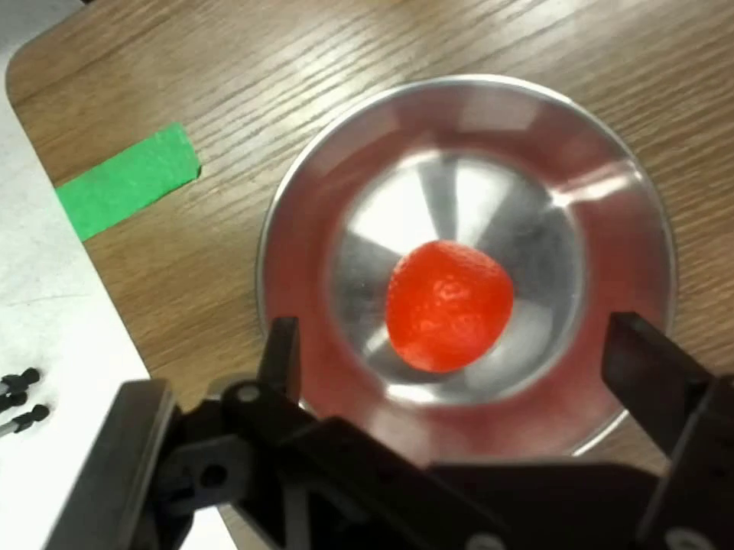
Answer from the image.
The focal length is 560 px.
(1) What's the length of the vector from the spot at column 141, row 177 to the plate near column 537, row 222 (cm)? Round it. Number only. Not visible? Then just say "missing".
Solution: 16
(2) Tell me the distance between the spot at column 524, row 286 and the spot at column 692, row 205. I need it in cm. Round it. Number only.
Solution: 7
